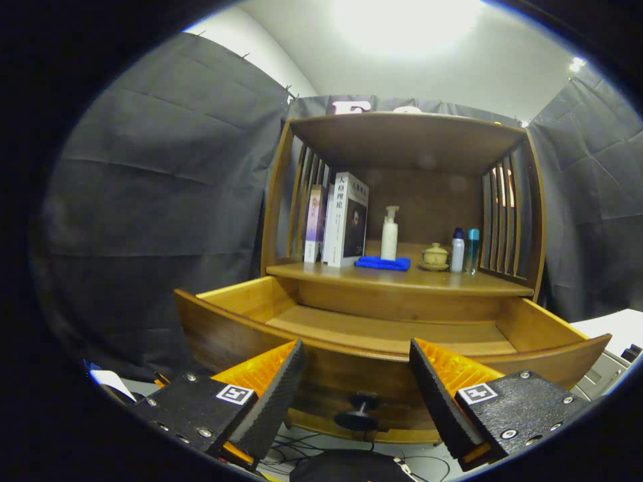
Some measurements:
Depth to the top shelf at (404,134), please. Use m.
0.436 metres
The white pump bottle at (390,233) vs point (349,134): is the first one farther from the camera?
yep
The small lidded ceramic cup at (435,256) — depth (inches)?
20.3 inches
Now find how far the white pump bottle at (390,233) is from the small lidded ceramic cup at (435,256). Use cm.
14.5 centimetres
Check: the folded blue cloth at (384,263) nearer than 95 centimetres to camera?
yep
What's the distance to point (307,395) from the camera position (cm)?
16.9 centimetres
